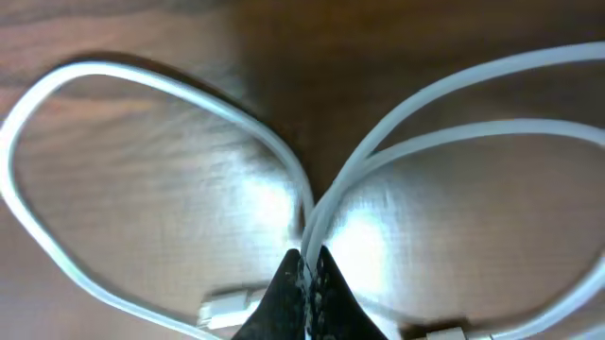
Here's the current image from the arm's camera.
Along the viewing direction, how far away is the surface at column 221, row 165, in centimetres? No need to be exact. About 9 centimetres.
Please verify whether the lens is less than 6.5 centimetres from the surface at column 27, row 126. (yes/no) No.
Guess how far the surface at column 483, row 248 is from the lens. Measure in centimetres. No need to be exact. About 10 centimetres.
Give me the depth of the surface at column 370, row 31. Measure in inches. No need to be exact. About 3 inches.
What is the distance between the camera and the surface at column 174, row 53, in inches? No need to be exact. About 3 inches.
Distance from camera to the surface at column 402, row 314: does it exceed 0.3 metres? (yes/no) No.
